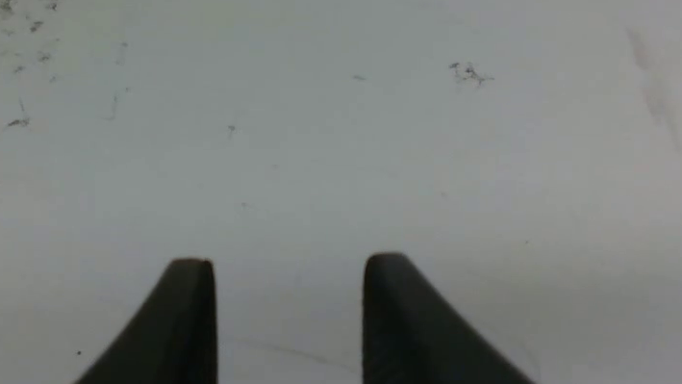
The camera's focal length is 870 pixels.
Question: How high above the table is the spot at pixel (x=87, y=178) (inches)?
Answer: 0.0 inches

